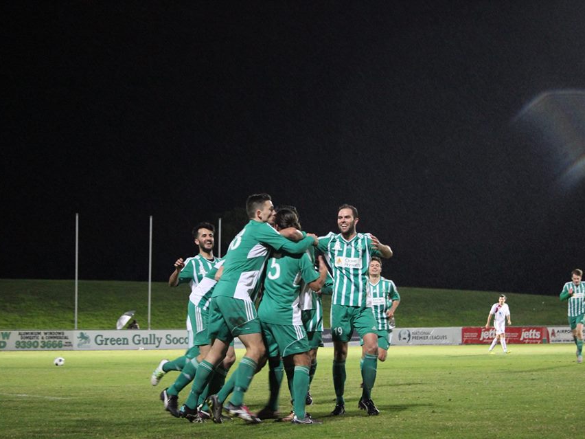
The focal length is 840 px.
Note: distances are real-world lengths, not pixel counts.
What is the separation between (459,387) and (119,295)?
2051 inches

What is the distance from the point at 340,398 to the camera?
1061 cm

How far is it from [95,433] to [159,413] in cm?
208

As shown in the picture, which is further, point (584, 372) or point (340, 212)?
point (584, 372)

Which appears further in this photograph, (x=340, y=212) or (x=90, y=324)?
(x=90, y=324)

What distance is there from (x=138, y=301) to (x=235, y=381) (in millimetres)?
53505

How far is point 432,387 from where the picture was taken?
1481 centimetres

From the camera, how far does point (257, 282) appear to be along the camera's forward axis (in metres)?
9.64

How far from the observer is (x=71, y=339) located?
39.9m

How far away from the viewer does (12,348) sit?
39296 millimetres

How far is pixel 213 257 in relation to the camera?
1215 cm

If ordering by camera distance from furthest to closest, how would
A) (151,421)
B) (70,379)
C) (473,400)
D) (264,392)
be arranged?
(70,379), (264,392), (473,400), (151,421)

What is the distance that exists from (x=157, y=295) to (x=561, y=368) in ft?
155

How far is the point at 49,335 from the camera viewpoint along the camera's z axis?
131 ft

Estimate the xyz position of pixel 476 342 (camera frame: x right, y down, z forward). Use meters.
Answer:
(10.36, 6.93, 47.49)

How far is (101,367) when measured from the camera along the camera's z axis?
24.1 meters

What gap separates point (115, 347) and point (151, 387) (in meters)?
25.3

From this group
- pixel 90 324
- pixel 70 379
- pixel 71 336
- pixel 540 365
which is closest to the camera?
pixel 70 379

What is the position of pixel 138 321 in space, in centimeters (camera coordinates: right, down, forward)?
(-1028, 678, 5639)

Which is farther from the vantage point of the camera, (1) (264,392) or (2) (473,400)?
(1) (264,392)

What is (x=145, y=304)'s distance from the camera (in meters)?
61.3

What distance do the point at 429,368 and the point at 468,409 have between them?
11.0 metres

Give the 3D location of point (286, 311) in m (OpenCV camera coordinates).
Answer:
(-0.07, 1.05, 9.64)
